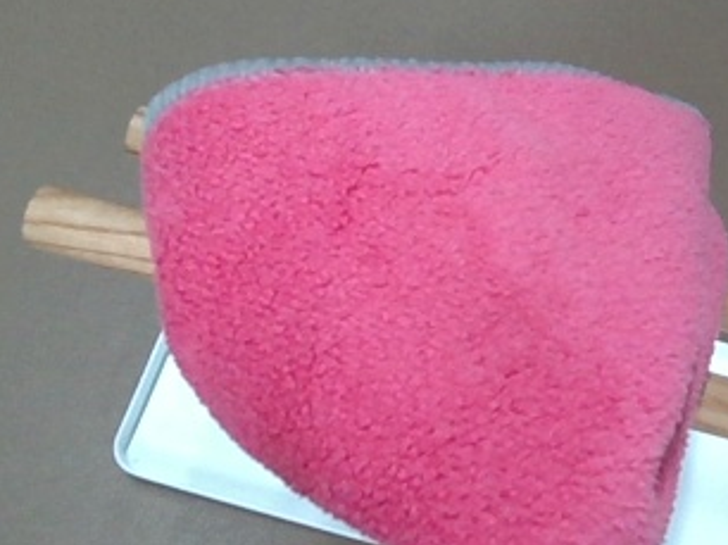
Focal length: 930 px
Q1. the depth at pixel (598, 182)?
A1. 174 millimetres

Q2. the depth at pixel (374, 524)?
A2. 147 millimetres

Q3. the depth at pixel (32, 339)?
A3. 341 millimetres

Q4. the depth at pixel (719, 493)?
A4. 313 millimetres

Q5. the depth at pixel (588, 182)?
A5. 174 millimetres

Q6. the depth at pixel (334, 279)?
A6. 163 millimetres

